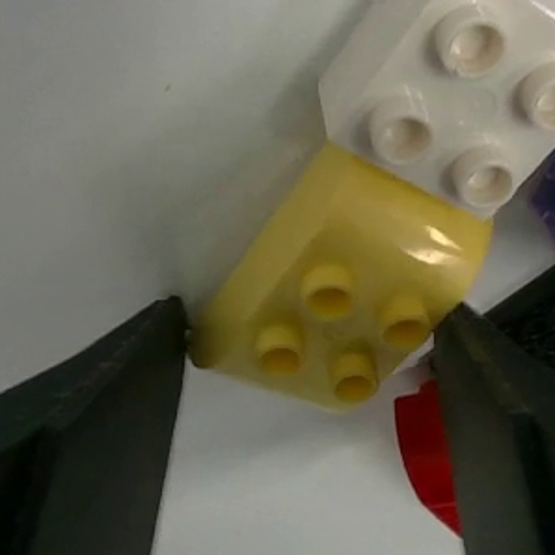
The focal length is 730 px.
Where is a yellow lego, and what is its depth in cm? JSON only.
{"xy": [364, 257], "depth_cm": 12.1}
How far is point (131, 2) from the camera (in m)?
0.109
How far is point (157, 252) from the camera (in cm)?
13.9
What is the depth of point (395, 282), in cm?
12.3
